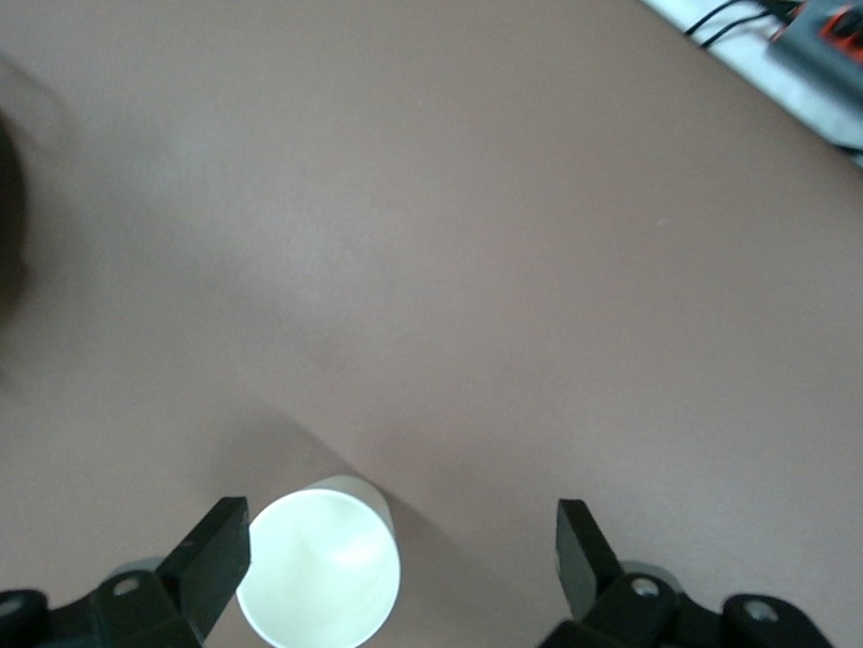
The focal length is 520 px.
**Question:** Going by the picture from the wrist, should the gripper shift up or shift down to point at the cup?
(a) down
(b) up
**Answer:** (a)

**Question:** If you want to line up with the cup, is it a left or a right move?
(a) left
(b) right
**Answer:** (a)

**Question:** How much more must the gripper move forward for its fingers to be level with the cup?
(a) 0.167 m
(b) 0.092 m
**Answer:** (b)

